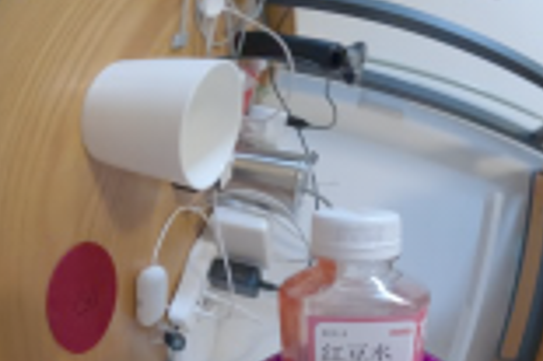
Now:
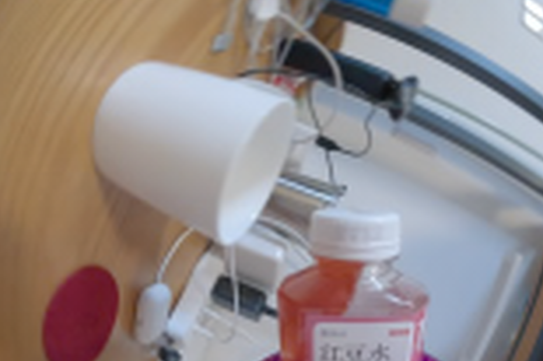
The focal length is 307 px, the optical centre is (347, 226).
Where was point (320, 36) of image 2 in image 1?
[271, 24]
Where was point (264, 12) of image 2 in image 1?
[212, 9]
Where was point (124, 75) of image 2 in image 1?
[102, 74]
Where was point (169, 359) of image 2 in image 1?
[175, 342]
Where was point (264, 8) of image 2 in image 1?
[211, 6]
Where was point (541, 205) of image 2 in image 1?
[518, 149]
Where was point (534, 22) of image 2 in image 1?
out of view
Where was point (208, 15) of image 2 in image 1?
[164, 20]
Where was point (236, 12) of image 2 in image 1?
[188, 13]
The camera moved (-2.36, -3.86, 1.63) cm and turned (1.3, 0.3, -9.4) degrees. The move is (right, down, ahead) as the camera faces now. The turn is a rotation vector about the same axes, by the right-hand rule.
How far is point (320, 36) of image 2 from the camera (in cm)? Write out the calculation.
Match in image 1: (271, 24)
Lens distortion: too large to triangulate
Depth: about 32.1 cm
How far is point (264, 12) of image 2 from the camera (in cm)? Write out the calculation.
Match in image 1: (212, 9)
Lens distortion: too large to triangulate
Depth: about 18.3 cm
